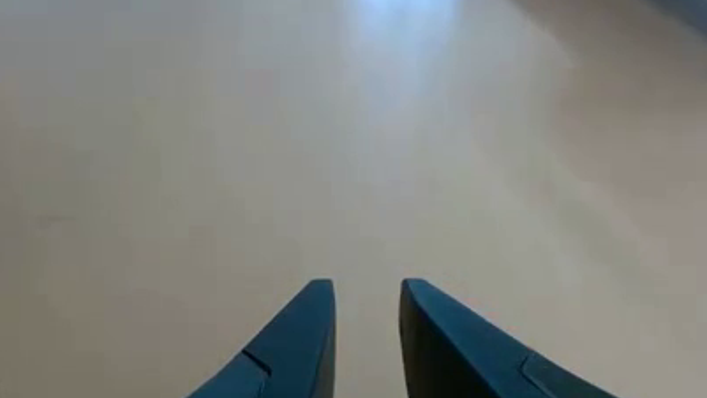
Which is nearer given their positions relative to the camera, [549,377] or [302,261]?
[549,377]

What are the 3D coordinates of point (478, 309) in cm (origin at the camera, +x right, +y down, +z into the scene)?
(4.1, 3.7, 19.3)

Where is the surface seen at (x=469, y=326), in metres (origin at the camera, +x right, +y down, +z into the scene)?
(0.017, 0.019, 0.085)

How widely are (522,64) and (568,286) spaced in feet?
0.53

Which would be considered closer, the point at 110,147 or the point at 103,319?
the point at 103,319

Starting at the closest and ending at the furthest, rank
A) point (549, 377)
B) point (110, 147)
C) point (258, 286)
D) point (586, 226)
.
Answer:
point (549, 377)
point (258, 286)
point (110, 147)
point (586, 226)

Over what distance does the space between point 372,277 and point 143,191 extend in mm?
84

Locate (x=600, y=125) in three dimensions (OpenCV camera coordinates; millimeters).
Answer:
(125, -37, 299)

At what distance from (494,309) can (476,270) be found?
17 mm

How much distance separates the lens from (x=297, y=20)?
310 millimetres

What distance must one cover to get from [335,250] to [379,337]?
3.5cm

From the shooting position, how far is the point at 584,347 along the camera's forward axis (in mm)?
191

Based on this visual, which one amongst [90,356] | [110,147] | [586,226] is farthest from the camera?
[586,226]

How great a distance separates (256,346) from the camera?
76 millimetres

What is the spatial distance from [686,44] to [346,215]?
1.059ft

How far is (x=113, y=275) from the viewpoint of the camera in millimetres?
169

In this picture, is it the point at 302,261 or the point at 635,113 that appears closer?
the point at 302,261

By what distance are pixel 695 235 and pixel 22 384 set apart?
0.26 metres

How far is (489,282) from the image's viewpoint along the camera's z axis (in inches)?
7.98

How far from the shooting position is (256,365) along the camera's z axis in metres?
0.07

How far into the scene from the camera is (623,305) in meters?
0.21

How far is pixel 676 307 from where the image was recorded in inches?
8.46

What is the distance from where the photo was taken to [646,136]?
302 mm
